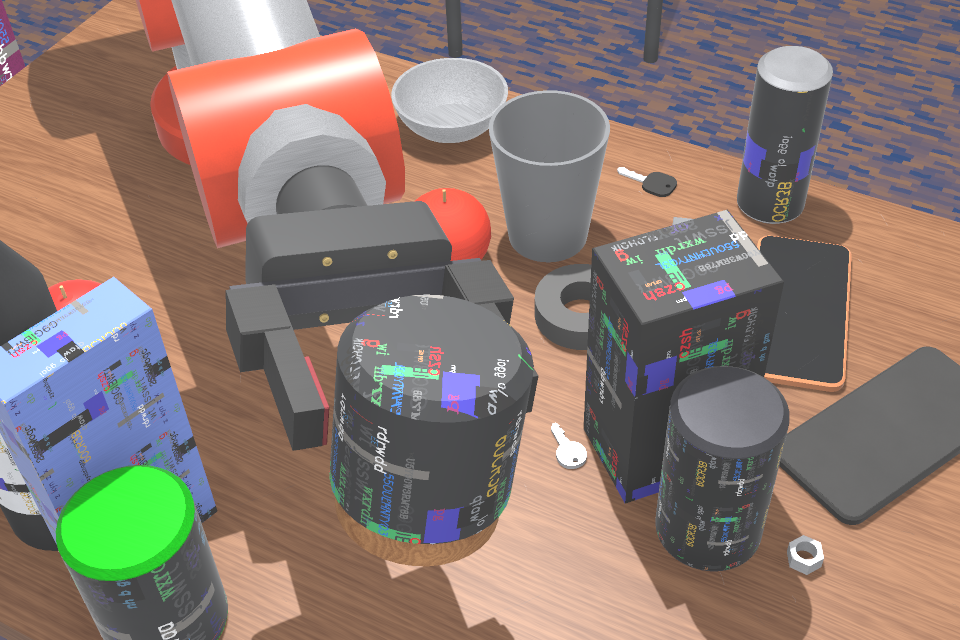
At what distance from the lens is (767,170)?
92.7 centimetres

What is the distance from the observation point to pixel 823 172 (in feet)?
7.047

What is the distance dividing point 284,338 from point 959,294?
55.7 cm

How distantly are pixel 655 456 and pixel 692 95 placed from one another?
165.1 centimetres

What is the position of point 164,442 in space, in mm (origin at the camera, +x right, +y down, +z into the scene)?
(-184, 72, 722)

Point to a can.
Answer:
(142, 557)

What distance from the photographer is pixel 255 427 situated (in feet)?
2.767

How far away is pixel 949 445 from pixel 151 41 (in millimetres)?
644

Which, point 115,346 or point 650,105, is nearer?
point 115,346

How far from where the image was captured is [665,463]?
719 millimetres

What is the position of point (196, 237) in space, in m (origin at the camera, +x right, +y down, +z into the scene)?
(-0.224, -0.065, 0.977)

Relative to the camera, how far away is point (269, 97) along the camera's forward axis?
27.22 inches

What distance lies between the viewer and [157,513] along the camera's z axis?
66.4 cm

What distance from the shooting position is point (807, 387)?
84.9 centimetres

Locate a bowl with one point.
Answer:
(449, 98)

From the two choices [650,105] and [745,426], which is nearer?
[745,426]

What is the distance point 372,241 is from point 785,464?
336 mm

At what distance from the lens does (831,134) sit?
87.35 inches

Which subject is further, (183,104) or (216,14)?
(216,14)
